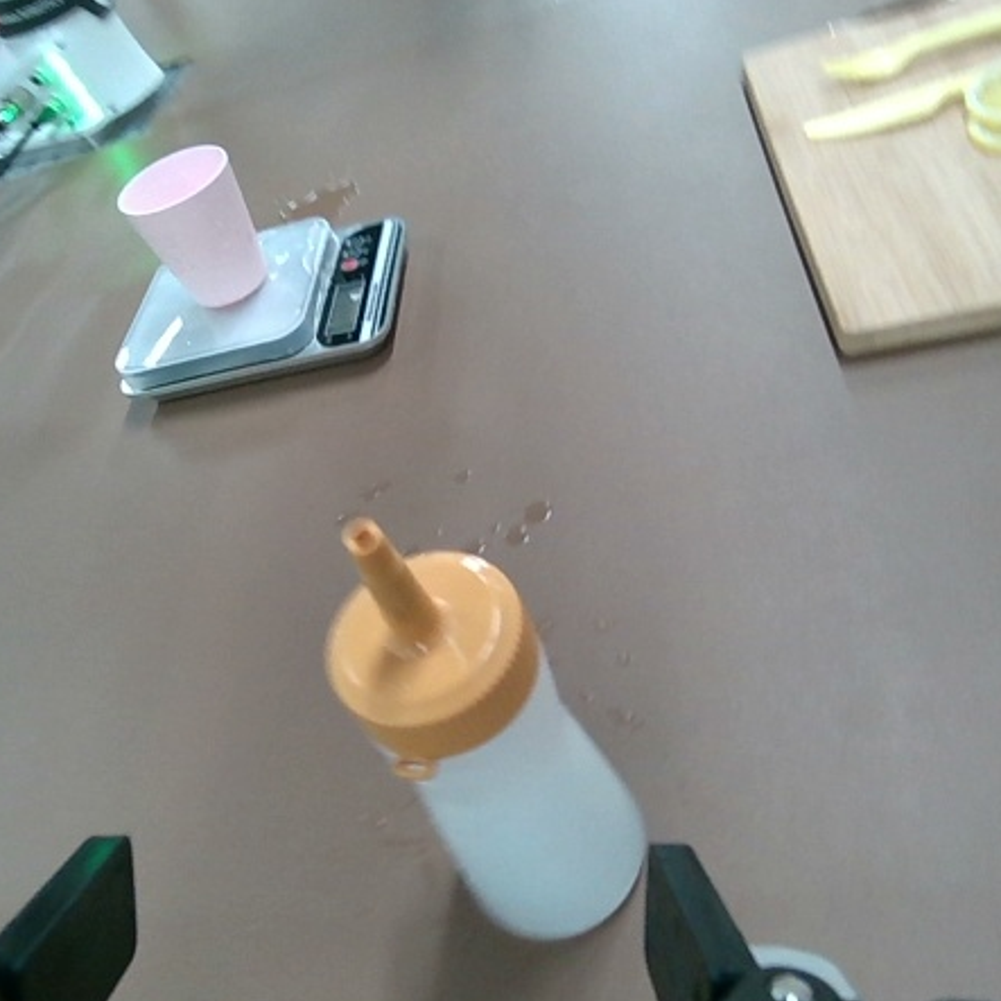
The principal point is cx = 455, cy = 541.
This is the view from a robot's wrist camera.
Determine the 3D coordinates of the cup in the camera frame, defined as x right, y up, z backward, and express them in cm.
(-16.5, 20.4, -53.3)
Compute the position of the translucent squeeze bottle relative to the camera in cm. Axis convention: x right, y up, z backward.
(-0.6, -2.8, -21.3)
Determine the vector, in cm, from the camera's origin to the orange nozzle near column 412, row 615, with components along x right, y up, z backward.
(-1.0, -1.8, -21.2)
